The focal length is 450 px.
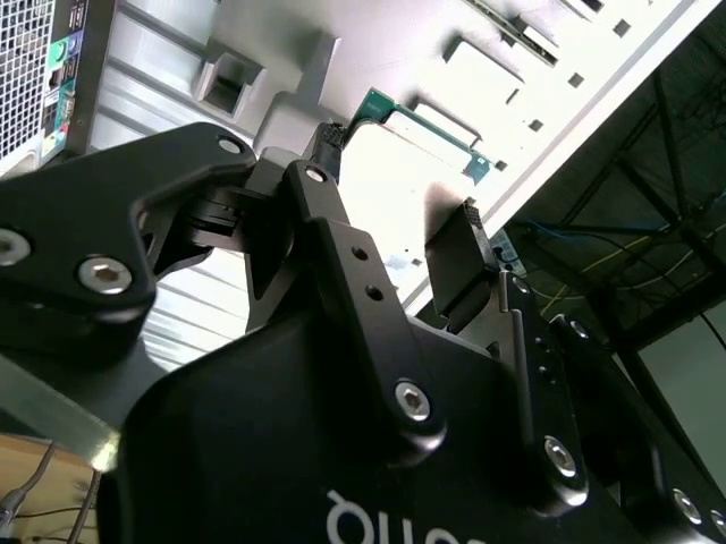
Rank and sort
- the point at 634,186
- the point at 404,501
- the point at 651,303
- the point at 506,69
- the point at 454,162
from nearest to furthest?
the point at 404,501 < the point at 454,162 < the point at 506,69 < the point at 634,186 < the point at 651,303

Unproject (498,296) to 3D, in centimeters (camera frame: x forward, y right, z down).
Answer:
(12.1, 3.7, 0.7)

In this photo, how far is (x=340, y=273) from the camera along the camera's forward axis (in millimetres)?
83

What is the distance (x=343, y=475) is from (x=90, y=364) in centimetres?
3.9

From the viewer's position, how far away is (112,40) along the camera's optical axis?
1.000ft

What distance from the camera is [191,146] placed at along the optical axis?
9.9cm

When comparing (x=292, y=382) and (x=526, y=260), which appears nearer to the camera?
(x=292, y=382)

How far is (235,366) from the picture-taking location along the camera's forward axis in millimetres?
68

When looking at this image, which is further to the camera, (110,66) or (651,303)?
(651,303)

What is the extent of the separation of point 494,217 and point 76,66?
13.28 inches

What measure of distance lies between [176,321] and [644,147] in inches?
49.90

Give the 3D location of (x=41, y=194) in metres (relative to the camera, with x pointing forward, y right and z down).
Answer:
(0.069, -0.050, -0.012)

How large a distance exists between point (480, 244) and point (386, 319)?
2.79 inches

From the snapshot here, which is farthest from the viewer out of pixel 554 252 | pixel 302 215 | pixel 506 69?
pixel 554 252

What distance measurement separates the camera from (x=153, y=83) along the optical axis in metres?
0.324

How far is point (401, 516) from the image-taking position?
6.2cm

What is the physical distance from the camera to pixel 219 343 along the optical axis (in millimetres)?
514

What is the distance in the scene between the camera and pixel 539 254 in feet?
4.718

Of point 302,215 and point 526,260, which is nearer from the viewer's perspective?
point 302,215

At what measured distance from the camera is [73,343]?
0.061m

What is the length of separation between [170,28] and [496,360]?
314 millimetres

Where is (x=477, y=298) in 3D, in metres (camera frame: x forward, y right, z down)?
(0.132, 0.034, 0.008)
